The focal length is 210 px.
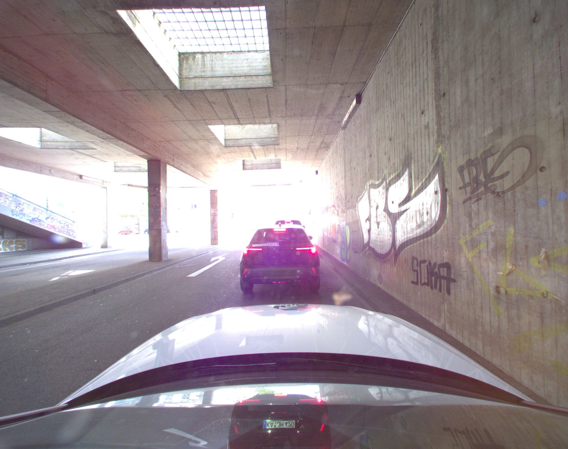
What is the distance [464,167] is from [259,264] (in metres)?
3.59

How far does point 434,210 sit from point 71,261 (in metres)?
14.4

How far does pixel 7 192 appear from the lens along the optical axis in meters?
11.5

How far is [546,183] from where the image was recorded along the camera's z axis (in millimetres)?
1689

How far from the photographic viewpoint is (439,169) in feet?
9.24

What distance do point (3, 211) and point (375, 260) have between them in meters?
18.3

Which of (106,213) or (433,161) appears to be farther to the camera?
(106,213)

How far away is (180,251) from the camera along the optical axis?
12889 millimetres

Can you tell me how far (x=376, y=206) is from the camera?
4810mm

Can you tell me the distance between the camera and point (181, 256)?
398 inches

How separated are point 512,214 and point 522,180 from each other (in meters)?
0.30

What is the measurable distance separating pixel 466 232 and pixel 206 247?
1343 cm

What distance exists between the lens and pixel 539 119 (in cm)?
172

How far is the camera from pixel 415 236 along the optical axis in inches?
135

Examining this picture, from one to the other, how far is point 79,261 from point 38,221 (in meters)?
5.96

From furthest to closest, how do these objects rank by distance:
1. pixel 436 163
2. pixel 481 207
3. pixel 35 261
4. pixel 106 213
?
pixel 106 213
pixel 35 261
pixel 436 163
pixel 481 207

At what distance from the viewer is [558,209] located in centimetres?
161

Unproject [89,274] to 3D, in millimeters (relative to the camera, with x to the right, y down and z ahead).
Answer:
(-6448, 1629, 6910)

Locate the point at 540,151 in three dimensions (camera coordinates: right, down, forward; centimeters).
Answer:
(204, -57, 172)

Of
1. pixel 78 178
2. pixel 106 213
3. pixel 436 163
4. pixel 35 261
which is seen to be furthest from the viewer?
pixel 106 213

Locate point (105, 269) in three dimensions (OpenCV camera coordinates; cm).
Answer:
(-648, 164, 756)

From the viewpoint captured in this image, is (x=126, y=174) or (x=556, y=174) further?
(x=126, y=174)

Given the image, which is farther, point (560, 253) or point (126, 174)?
point (126, 174)
